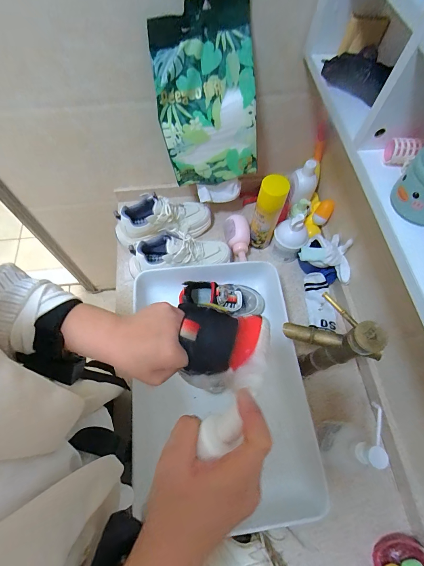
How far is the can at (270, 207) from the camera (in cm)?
69.0
